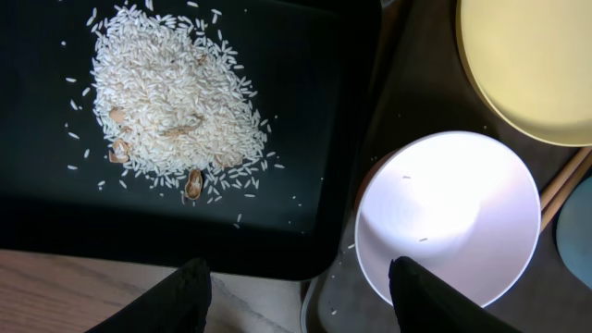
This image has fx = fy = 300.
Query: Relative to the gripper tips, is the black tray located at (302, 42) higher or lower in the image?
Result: The black tray located at (302, 42) is higher in the image.
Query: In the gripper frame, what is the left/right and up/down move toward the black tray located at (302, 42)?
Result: Move the gripper 0.1 in to the right and 2.3 in up.
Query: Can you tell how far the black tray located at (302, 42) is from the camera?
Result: That's 8.1 in.
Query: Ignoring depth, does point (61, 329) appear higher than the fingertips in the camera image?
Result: No.
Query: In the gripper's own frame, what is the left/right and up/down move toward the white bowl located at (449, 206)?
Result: To center the white bowl located at (449, 206) on the tool axis, the gripper moves 4.6 in to the right and 2.2 in down.
